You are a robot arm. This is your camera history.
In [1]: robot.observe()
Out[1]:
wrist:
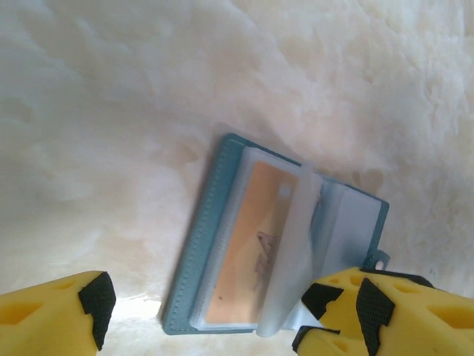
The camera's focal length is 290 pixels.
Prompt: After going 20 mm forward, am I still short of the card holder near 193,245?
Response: Yes

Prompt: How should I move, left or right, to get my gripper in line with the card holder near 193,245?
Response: Left

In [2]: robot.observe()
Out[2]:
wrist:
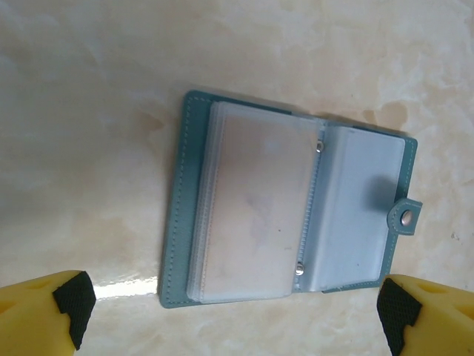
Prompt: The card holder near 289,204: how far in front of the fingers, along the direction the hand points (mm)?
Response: About 61 mm

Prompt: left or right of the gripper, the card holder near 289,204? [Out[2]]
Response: Right

